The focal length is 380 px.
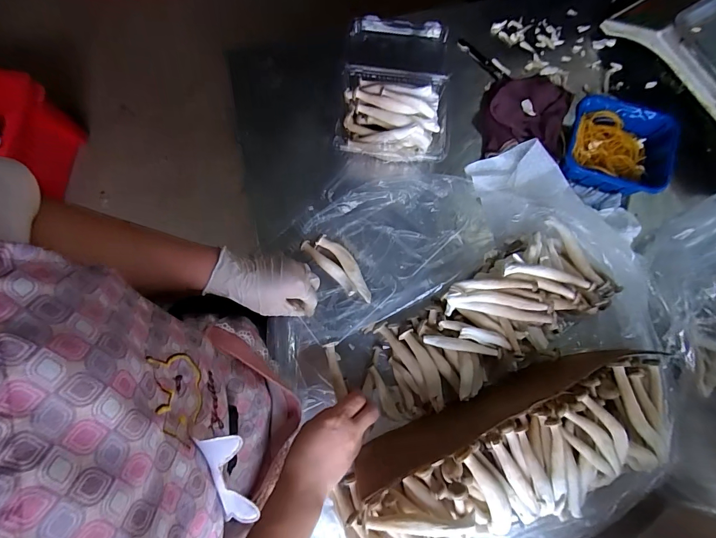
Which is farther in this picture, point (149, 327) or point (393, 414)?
point (393, 414)

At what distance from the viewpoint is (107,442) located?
0.195m

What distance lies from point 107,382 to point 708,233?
0.704m

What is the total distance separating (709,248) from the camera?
0.525 metres

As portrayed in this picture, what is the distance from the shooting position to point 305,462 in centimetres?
39.5

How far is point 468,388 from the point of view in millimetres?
471

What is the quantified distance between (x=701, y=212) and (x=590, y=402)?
337mm

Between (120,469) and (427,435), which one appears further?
(427,435)

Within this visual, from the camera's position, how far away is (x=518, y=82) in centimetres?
56.4

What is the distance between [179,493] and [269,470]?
0.208 metres

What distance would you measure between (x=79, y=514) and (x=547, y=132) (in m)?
0.643

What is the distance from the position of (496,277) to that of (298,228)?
0.279 metres

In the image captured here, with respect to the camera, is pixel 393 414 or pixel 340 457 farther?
pixel 393 414

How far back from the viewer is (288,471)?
391mm

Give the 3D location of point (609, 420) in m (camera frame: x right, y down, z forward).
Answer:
(0.272, 0.163, 0.410)

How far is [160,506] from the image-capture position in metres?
0.212

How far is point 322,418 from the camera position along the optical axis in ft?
1.394

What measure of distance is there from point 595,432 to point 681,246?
11.76 inches

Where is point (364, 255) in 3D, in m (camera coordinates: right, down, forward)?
(0.010, -0.020, 0.545)

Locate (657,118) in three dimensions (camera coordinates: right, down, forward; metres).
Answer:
(0.423, -0.213, 0.535)

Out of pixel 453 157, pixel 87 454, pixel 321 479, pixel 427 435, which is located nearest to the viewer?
pixel 87 454

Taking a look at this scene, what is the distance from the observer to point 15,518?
15.7 centimetres

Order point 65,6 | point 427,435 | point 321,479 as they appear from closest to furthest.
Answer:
point 321,479 < point 427,435 < point 65,6
